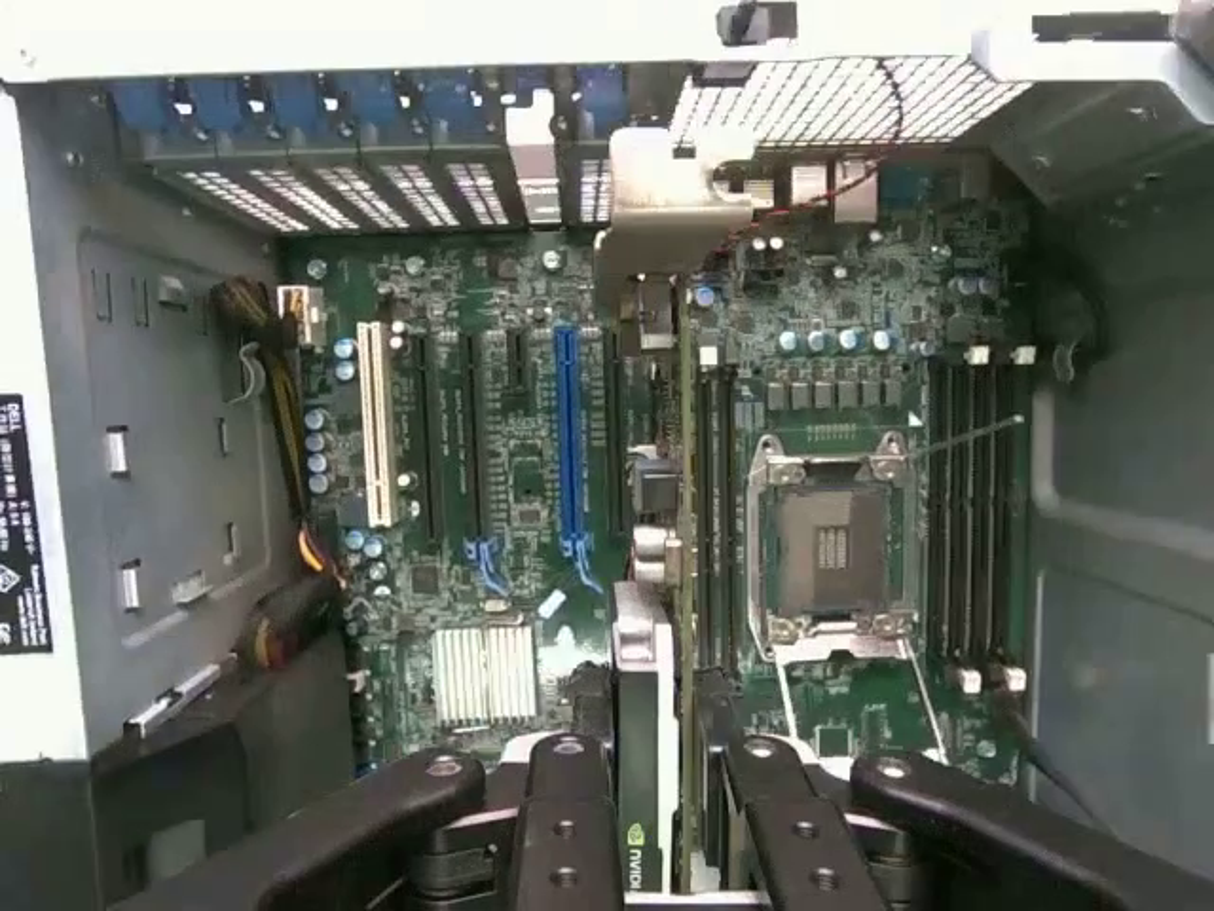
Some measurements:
From the finned pale heatsink at x=486, y=674 to the gpu at x=645, y=655: what is the 3D move in camera-relative left/right, up/down and forward/back? (Unit: meters) No need to be exact. 0.06 m right, 0.06 m up and 0.20 m back
For the square metal-framed socket to end up at the green motherboard at x=475, y=492, does it shift right or left? Left
If the robot picked up the gpu and set it down at the green motherboard at x=475, y=492, would the object move farther from the camera or closer to the camera? Farther
Compared with the green motherboard at x=475, y=492, is the finned pale heatsink down or up in the picture? Down
To be at the gpu, must the square metal-framed socket go farther from the camera or closer to it? Closer
Is the measured width of the finned pale heatsink below 0.1 m? Yes
